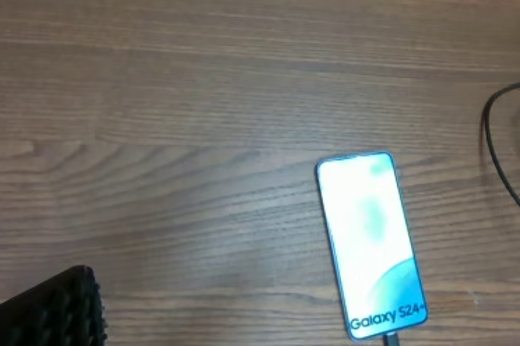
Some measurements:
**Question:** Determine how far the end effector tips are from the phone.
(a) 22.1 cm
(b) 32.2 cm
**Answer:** b

